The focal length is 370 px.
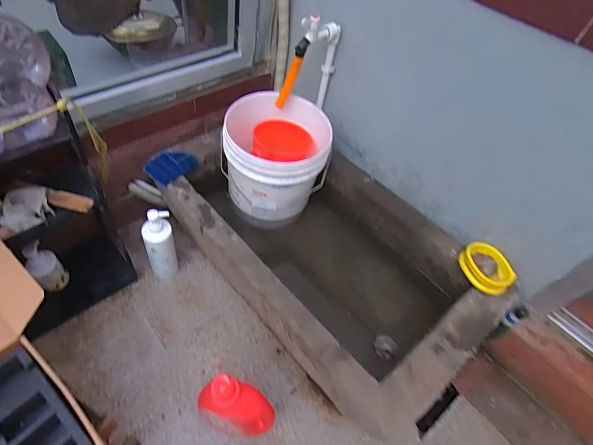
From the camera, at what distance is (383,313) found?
1.068m

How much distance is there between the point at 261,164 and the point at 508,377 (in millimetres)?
925

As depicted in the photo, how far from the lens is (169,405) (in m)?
0.916

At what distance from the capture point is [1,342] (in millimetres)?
597

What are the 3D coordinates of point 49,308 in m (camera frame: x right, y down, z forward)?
(-0.692, 0.240, 0.961)

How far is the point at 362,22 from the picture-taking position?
0.958 metres

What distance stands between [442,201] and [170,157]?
766mm

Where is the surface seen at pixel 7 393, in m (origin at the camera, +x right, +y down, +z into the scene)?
(-0.530, 0.313, 0.621)

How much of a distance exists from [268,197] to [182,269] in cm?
38.1

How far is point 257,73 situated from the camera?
1.180 m

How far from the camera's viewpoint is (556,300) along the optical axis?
109.0 cm

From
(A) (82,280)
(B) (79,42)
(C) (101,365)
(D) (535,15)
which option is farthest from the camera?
(B) (79,42)

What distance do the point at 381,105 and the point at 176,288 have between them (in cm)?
80.7

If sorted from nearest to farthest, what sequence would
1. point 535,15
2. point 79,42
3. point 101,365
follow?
point 535,15 → point 101,365 → point 79,42

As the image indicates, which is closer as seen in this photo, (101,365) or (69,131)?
(69,131)

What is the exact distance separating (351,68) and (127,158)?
689 millimetres

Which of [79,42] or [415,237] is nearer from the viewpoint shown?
[415,237]

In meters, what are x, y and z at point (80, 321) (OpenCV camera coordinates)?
(-0.615, 0.283, 0.987)

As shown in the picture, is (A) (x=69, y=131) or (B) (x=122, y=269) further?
(B) (x=122, y=269)

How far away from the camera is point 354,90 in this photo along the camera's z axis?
1084 millimetres

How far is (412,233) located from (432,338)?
0.312 m

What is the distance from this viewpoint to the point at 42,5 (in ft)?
4.275

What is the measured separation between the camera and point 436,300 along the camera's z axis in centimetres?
107.3
